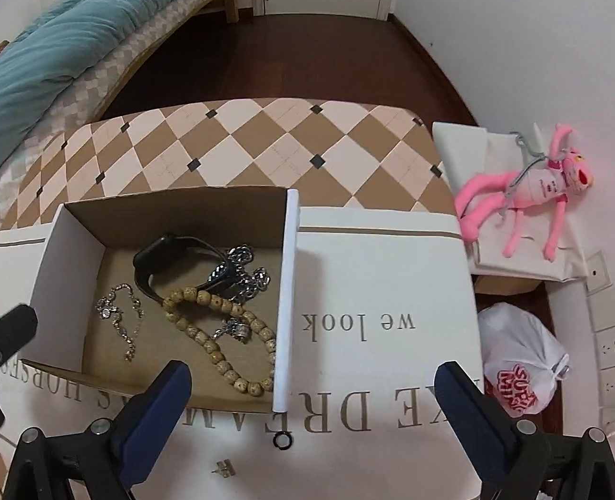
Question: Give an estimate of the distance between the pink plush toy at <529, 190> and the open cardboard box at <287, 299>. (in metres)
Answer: Around 0.671 metres

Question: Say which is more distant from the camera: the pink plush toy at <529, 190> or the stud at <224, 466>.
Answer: The pink plush toy

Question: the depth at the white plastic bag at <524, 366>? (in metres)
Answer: Around 0.442 metres

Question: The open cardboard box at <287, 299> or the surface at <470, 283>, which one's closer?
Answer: The open cardboard box at <287, 299>

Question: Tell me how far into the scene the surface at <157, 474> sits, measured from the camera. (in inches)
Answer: Around 5.6 inches

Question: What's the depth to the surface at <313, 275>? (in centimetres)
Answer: Around 21.7 centimetres

